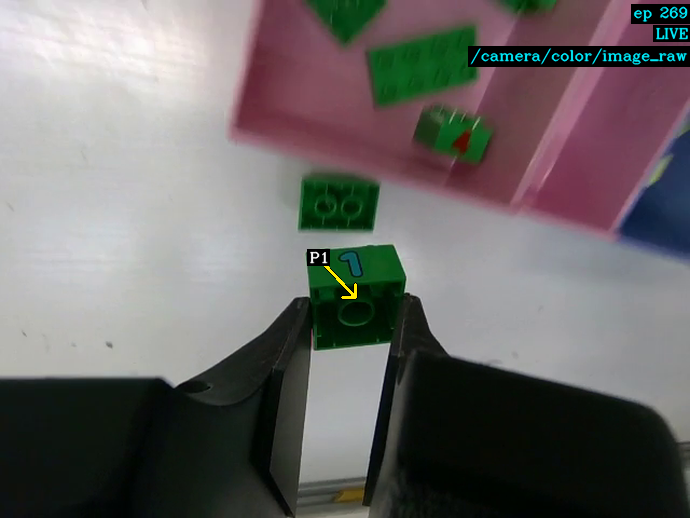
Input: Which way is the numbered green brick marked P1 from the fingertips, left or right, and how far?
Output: Right: 0.4 in.
